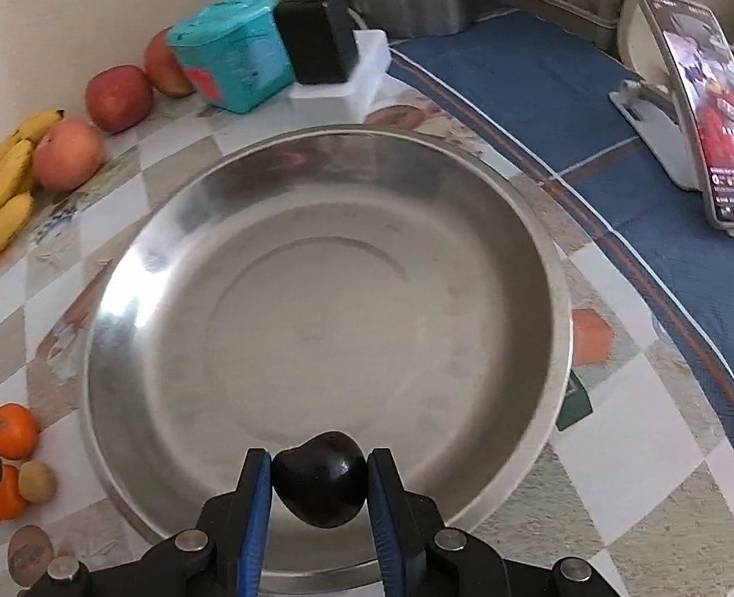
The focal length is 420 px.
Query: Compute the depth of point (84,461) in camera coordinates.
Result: 18.4 cm
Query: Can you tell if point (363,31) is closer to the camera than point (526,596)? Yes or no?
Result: no
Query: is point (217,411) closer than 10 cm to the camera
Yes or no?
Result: no
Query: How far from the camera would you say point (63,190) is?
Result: 31.4 cm
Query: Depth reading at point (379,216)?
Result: 23.3 cm
